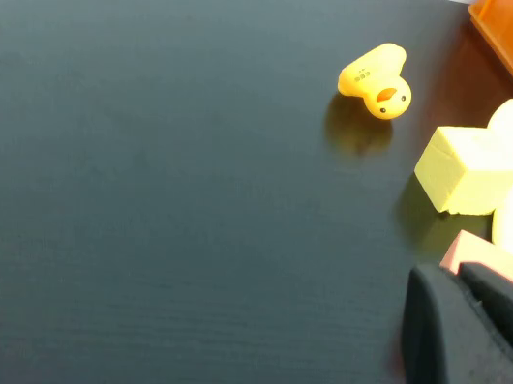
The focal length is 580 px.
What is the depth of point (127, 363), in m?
0.23
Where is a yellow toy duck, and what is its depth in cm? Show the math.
Position in the image: (370, 78)
Endpoints: (365, 103), (402, 48)
Apparent size = sqrt((402 - 365)^2 + (103 - 48)^2) = 66 px
True size ≈ 4.5 cm
Distance from the camera = focal length * true size / apparent size = 580 * 4.5 / 66 = 39.5 cm
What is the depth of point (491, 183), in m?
0.33
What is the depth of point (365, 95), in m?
0.40
